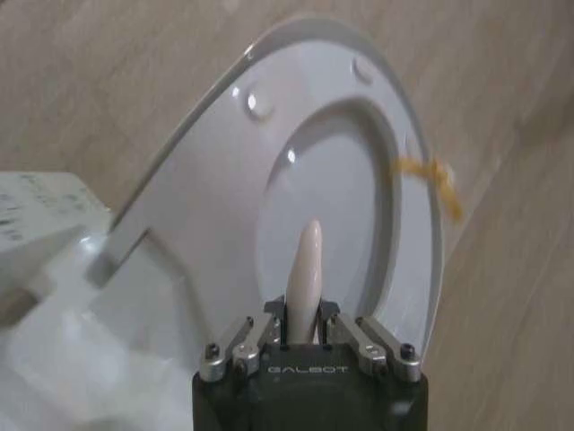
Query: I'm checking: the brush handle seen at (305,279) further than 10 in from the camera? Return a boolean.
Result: False
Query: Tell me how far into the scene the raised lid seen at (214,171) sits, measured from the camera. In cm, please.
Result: 32 cm.
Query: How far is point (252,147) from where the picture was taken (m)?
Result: 0.33 m.
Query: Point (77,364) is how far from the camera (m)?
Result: 0.28 m.
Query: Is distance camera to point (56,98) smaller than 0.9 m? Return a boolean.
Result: True
